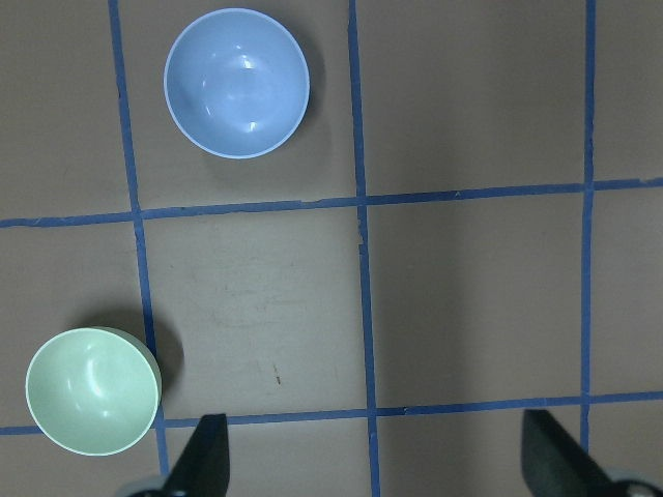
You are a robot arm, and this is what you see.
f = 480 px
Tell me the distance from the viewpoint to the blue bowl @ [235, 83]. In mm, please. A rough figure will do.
~486 mm
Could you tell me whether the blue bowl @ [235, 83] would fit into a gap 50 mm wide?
Nope
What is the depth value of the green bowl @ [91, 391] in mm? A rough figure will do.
~532 mm
